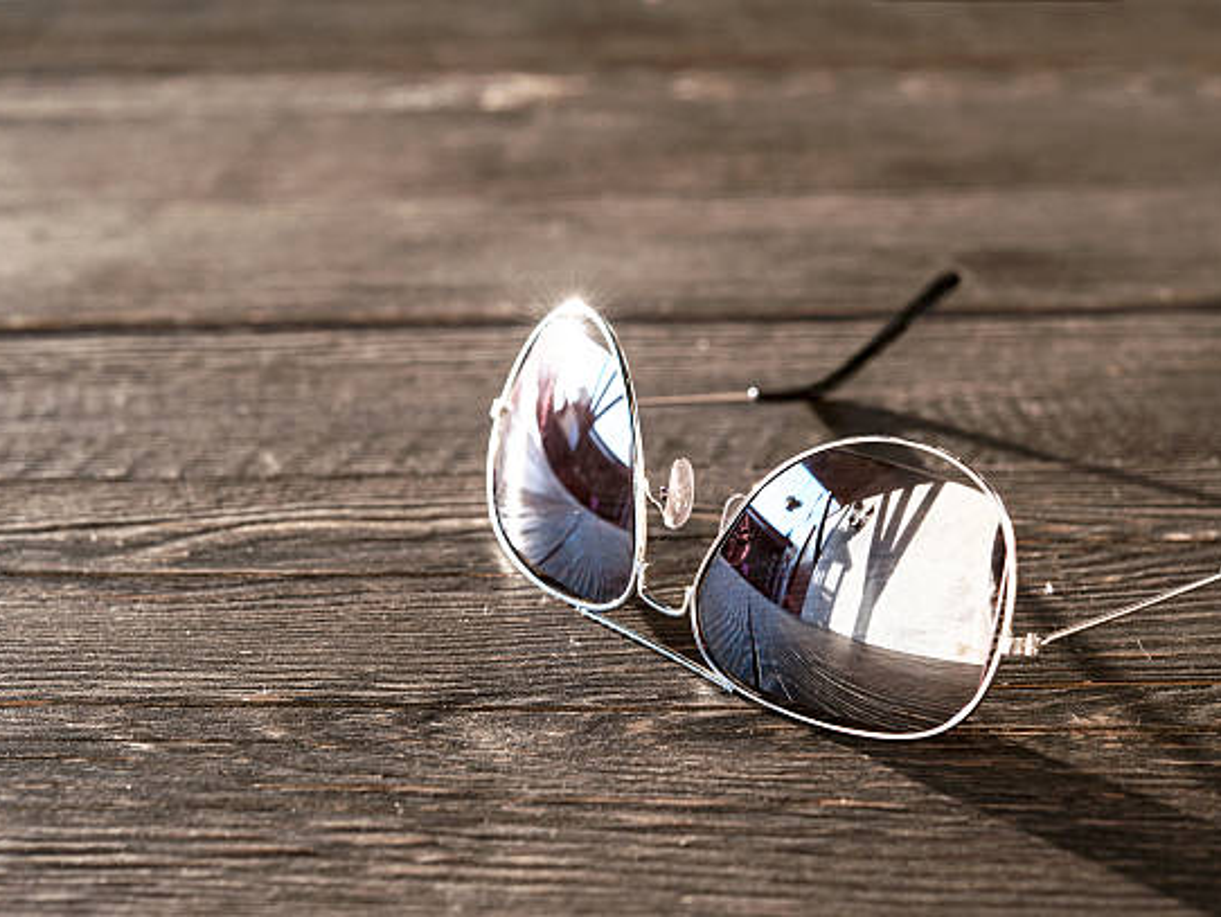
Tell me the width of the tinted lens at <861, 589> in the real world. A rough figure will do.
2in

open gripper how much for the wire frame rim at <996, 634>? A rough figure will do.
2in

What's the z-distance of the temple arm at <843, 368> from the camera?
A) 15in
B) 11in
C) 21in
D) 30in
A)

So how far away from us is the sunglasses at <785, 550> in this picture?
A) 12in
B) 8in
A)

